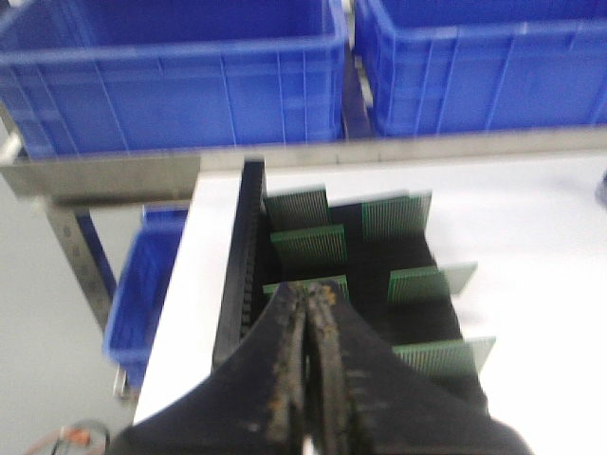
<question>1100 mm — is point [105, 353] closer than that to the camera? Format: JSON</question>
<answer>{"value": true}</answer>
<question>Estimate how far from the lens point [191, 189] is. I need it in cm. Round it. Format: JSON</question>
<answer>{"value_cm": 65}</answer>
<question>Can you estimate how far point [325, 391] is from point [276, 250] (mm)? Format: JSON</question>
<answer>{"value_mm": 315}</answer>
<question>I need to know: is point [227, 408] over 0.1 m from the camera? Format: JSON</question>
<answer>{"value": false}</answer>
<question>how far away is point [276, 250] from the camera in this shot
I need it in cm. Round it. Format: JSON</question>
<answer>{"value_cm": 40}</answer>
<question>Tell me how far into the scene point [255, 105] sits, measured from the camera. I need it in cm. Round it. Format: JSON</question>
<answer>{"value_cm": 57}</answer>
